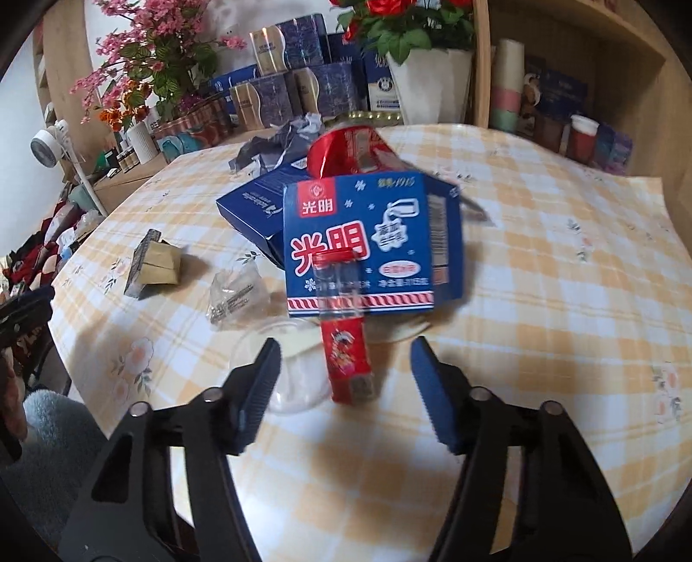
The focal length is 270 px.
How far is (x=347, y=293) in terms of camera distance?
0.139 metres

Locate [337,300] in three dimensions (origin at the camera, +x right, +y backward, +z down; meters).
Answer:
(-0.004, -0.139, 0.012)

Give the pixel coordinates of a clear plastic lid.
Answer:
(285, 374)

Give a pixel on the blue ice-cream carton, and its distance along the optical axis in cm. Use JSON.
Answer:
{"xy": [368, 242], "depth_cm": 14.3}

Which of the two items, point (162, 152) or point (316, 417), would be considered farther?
point (162, 152)

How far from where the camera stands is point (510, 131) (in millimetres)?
384

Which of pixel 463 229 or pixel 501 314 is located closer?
pixel 501 314

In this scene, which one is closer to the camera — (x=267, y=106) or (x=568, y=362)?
(x=568, y=362)

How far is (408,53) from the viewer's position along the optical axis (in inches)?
11.11

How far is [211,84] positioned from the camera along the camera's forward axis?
70.5 centimetres

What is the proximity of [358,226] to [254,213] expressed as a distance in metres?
0.103

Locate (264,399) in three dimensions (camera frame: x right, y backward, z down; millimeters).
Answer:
(-30, -88, 45)

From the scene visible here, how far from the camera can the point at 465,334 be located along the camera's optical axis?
15.7 centimetres

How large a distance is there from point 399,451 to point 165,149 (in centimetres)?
94.9

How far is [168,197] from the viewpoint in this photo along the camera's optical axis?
1.266 ft

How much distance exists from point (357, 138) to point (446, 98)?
333 mm

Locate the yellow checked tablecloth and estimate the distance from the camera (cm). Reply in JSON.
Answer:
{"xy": [540, 280], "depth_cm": 17.4}

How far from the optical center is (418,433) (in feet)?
0.397

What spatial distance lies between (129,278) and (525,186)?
0.472 m

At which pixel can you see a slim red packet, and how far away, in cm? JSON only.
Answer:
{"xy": [347, 360], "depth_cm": 13.3}

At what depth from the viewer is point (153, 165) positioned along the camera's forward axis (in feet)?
2.617
